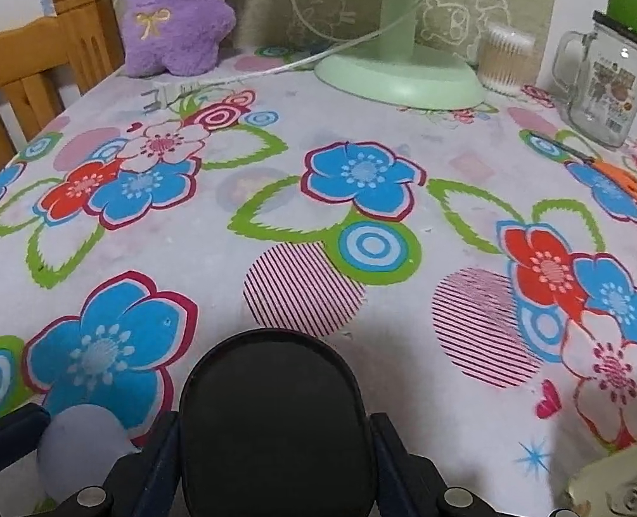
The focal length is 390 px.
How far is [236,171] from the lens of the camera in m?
0.24

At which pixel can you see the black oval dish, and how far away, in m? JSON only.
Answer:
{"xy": [278, 453], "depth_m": 0.097}

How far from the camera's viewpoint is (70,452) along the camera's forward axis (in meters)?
0.10

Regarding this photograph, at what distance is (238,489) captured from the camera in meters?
0.09

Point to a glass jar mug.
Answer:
[601, 80]

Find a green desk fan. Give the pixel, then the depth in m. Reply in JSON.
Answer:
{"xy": [398, 73], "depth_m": 0.322}

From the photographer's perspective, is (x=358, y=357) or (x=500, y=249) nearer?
(x=358, y=357)

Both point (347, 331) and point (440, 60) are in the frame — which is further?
point (440, 60)

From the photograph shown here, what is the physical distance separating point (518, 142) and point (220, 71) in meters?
0.30

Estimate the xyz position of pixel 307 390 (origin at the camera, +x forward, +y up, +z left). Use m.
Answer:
(0.110, -0.039, 0.003)

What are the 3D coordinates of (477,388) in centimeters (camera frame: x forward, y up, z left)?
(14.2, -5.0, -6.6)

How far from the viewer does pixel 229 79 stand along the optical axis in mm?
354

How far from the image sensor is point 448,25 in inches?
15.88

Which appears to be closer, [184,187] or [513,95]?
[184,187]

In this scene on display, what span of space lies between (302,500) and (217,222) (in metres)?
0.15

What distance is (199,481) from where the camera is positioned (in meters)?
0.09

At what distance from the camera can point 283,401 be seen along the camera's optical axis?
10.8 centimetres

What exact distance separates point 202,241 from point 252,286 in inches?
1.65

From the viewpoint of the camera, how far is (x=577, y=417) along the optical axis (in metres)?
0.13

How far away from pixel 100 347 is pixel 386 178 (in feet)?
0.61
